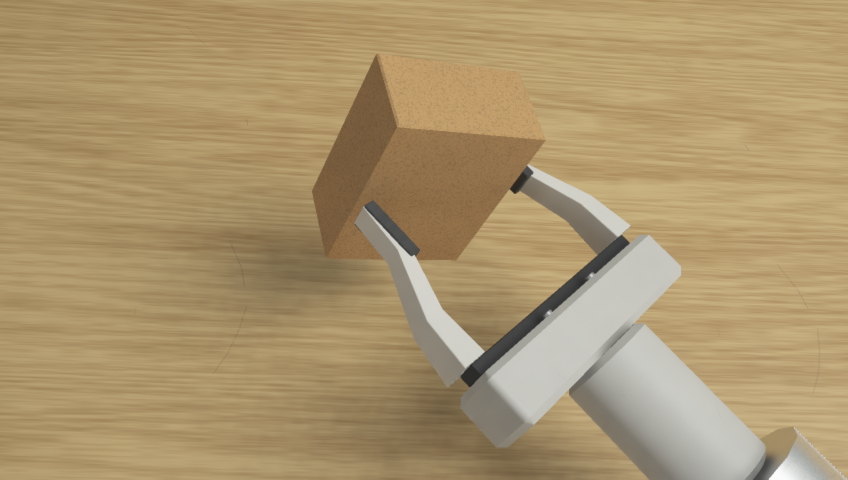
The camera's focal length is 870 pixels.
> In the actual world, pixel <403, 220> is how far from the box at <425, 155>?
Options: 13.0 centimetres | 4.6 centimetres | 7.7 centimetres
4.6 centimetres
> Give the range difference of pixel <33, 196> relative to pixel <403, 220>.
Options: 11.4 centimetres | 6.1 centimetres
11.4 centimetres
> I want to know how far the box at <425, 155> is from the camera.
Options: 35.0 centimetres | 12.0 centimetres | 17.2 centimetres | 24.5 centimetres
35.0 centimetres
> How far is pixel <33, 196> to pixel <312, 222>?
Options: 16.1 centimetres | 4.4 centimetres | 10.4 centimetres | 6.8 centimetres
16.1 centimetres
> I'd like to know how much farther pixel <312, 222> is than pixel <661, 392> from where the camera is.
Options: 16.5 centimetres | 33.8 centimetres | 69.3 centimetres | 8.0 centimetres
16.5 centimetres
